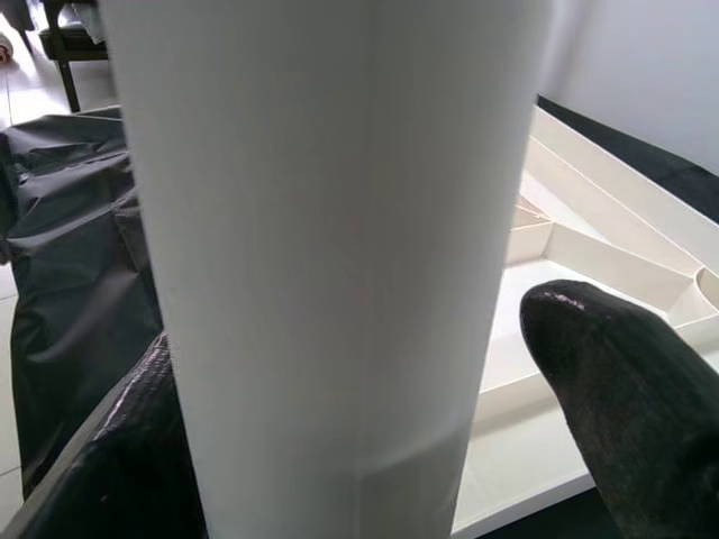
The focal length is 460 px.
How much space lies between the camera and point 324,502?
0.206 ft

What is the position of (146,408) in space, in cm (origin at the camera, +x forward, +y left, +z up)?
(6.2, 2.9, -2.0)

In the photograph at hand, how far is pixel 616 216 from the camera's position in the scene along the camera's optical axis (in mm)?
377

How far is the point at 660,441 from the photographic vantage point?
60mm

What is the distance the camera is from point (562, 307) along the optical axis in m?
0.082

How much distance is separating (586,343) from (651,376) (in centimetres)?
1.2

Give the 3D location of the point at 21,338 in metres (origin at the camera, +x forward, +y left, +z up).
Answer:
(0.246, 0.183, -0.040)

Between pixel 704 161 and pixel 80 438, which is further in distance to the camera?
pixel 704 161

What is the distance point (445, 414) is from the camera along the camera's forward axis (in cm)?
6.2

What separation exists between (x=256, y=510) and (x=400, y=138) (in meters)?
0.053

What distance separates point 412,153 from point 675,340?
52 millimetres

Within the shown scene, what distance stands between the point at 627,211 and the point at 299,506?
39.1 centimetres

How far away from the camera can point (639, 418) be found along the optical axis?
2.50 inches

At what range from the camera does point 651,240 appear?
349mm

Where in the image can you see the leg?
(327, 282)

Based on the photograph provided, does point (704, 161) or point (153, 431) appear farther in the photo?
point (704, 161)

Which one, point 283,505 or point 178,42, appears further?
point 283,505

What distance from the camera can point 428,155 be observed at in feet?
0.150
